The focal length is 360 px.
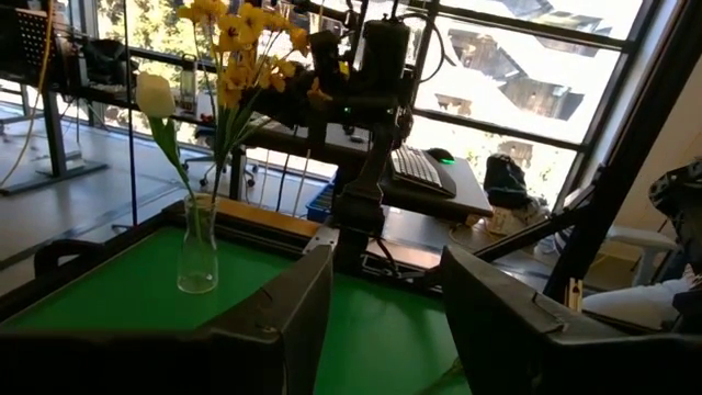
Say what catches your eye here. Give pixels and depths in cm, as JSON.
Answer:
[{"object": "vase", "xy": [197, 245], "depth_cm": 50.0}]

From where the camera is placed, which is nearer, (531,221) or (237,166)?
(237,166)

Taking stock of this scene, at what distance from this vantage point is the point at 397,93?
18.36 inches

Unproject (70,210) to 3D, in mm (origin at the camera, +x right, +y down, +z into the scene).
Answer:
(-1757, 56, 2176)

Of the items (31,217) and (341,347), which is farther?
(31,217)

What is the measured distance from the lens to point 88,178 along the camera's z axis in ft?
8.563

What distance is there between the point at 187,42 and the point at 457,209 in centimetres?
303.1

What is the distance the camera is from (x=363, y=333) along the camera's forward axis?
0.516 metres

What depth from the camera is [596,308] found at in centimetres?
68.2

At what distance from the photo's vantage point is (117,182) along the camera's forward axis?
8.640ft

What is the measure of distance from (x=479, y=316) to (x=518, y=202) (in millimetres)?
3283

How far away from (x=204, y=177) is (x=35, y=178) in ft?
3.532

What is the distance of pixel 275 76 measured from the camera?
0.421 m

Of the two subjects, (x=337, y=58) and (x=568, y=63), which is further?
(x=568, y=63)

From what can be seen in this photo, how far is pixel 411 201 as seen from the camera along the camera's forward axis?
0.935 meters

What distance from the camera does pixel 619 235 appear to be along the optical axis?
141.3 cm

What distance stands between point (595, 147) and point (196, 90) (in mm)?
3064

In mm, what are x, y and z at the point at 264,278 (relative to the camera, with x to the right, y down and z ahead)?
(-148, 128, 588)
